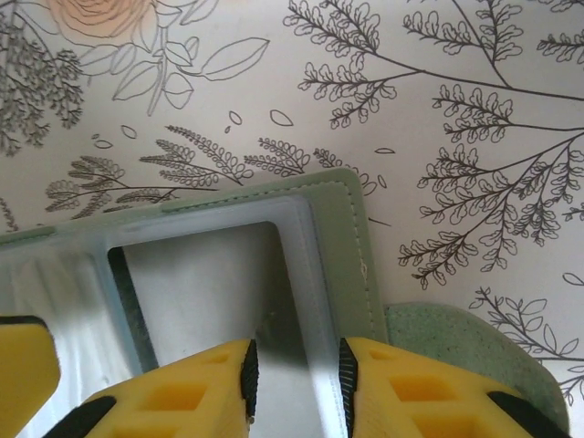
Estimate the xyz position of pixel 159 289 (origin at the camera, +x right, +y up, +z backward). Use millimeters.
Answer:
(-42, -22, -111)

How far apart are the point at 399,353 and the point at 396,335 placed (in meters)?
0.022

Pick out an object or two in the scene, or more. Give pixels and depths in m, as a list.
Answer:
- card holder [351,247]: 0.097 m

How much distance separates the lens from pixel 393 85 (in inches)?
3.54

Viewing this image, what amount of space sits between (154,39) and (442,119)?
82mm

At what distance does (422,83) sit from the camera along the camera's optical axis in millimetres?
89

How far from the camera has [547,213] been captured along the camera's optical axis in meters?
0.089

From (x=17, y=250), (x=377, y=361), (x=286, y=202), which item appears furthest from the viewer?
(x=17, y=250)

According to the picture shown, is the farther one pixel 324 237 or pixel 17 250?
pixel 17 250

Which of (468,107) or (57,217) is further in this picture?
(57,217)

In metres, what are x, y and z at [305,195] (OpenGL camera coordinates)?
(0.003, 0.006, -0.096)

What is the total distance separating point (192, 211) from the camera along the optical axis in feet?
0.337

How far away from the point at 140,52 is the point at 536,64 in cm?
10.4

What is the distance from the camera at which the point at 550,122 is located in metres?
0.084

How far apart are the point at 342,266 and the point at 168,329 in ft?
0.197

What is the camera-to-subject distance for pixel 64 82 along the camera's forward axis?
10.9 centimetres

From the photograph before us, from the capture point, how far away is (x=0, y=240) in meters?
0.125

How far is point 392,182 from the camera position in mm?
95
